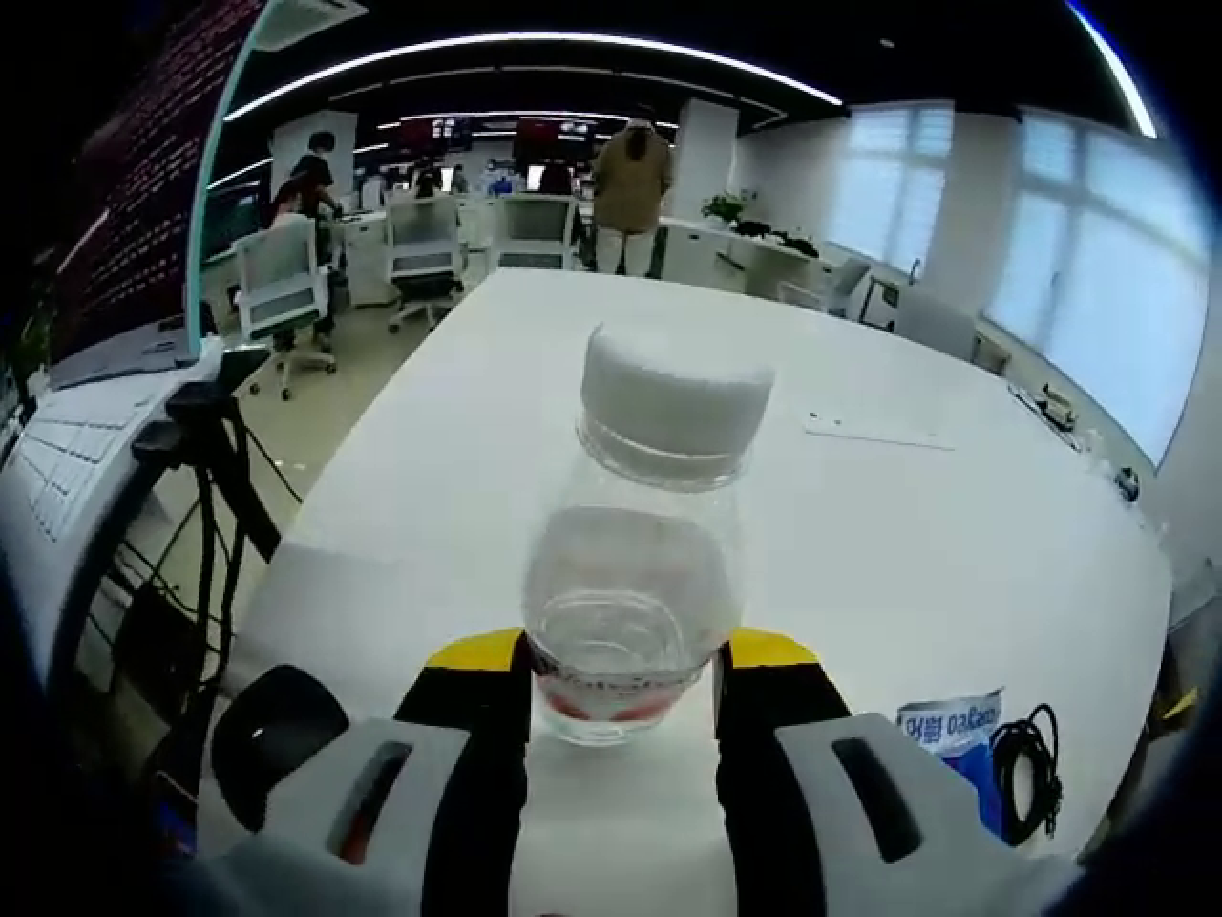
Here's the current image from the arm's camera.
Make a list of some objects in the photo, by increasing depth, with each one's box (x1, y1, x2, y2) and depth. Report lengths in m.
- white office chair: [894, 287, 976, 361]; 1.247 m
- white office chair: [386, 195, 462, 332]; 1.976 m
- white office chair: [489, 193, 577, 271]; 2.055 m
- white office chair: [777, 258, 869, 317]; 2.217 m
- green potted plant: [701, 193, 745, 227]; 2.950 m

